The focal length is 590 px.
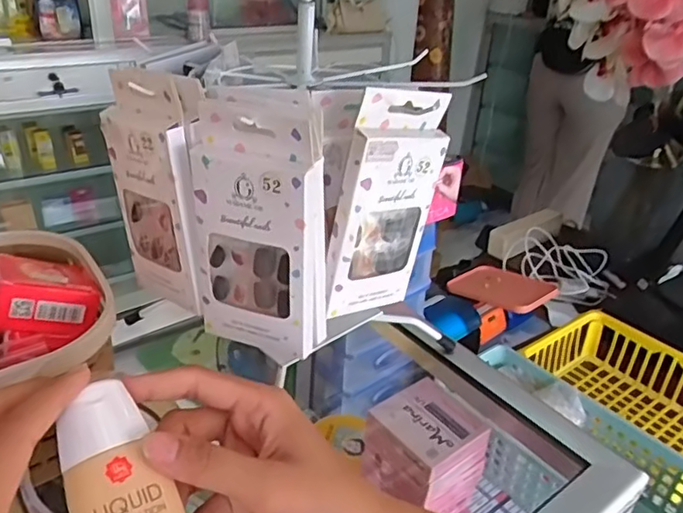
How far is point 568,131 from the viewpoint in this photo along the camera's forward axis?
2.285 m

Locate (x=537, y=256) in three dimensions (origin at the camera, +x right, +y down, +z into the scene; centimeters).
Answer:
(35.5, 0.1, 106.7)

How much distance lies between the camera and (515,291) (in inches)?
36.07

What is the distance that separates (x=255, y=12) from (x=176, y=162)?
1925mm

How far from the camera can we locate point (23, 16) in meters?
1.627

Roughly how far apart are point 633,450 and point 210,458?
1.905 ft

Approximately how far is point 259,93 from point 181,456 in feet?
0.643

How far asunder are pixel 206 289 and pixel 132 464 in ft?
0.438

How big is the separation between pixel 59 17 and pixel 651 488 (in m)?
1.741

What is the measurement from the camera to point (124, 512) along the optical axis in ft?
0.756

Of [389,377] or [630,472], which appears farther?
[389,377]

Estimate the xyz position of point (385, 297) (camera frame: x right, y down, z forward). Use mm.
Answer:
(29, 27, 396)

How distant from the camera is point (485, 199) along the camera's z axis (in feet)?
9.392

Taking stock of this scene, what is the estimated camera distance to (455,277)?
98.9 centimetres

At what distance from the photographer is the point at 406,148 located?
342 mm

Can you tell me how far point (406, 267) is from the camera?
398 mm

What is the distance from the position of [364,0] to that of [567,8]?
109.4 centimetres

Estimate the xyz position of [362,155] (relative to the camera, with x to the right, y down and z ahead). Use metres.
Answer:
(0.011, -0.056, 0.327)

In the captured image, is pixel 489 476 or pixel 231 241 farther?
pixel 489 476

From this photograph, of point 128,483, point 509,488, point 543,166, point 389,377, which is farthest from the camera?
point 543,166

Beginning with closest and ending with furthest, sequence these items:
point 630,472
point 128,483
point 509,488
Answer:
point 128,483
point 630,472
point 509,488

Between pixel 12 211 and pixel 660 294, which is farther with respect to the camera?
pixel 12 211

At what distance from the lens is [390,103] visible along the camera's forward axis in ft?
1.088
